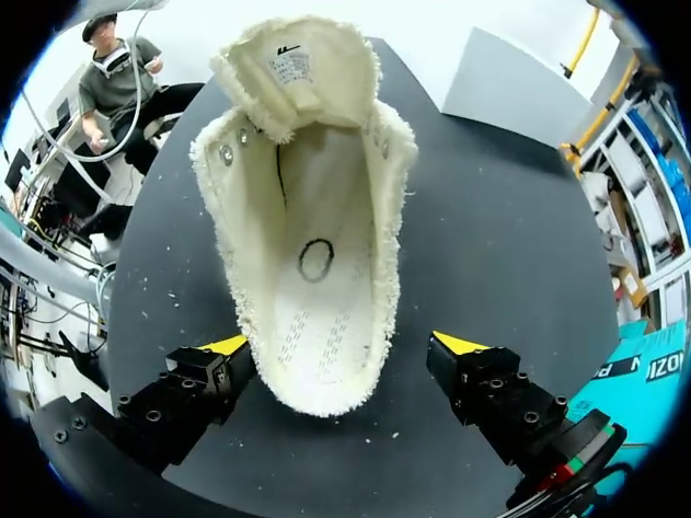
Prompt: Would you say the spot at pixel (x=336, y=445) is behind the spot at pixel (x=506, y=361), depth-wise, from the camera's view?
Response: yes

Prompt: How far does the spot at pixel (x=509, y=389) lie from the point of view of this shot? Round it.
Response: approx. 0.05 metres

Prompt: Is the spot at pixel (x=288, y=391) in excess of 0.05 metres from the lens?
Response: yes

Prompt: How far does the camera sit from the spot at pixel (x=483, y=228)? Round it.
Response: approx. 0.18 metres

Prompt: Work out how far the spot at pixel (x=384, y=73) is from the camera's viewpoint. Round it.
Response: approx. 0.28 metres

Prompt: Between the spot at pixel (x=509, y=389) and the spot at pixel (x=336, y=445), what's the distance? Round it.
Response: approx. 0.12 metres

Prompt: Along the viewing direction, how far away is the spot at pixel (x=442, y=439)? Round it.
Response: approx. 0.12 metres

